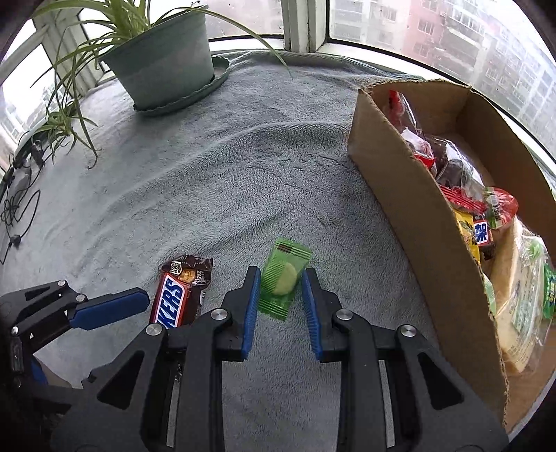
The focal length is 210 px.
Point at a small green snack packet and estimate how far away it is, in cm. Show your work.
Position in the image: (288, 258)
Edges: (266, 313), (295, 242)
Size in the image = √((295 - 266)² + (313 - 242)²) = 77 px
Real size ≈ 4.7 cm
Depth = focal length · real size / size in the image = 210 · 4.7 / 77 = 12.8 cm
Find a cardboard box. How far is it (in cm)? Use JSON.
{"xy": [447, 110], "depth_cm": 14.1}
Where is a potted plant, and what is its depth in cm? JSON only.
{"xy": [161, 62], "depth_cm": 15.5}
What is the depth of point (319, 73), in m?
0.225
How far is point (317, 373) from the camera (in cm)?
9.8
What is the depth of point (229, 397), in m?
0.093
